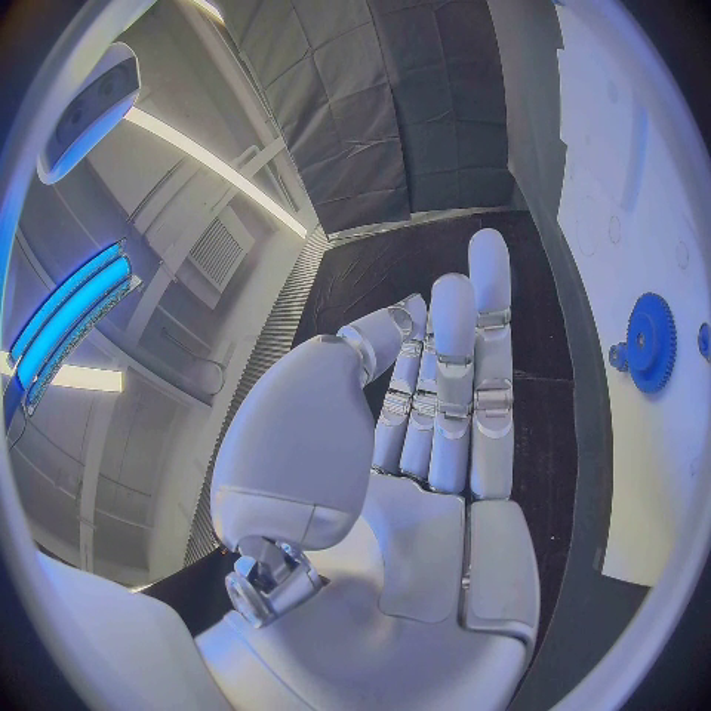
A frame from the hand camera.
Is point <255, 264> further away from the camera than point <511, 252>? yes
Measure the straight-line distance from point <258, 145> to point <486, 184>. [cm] around 215.7 centimeters
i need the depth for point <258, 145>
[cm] around 153.5 centimeters
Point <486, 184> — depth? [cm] around 79.5 centimeters
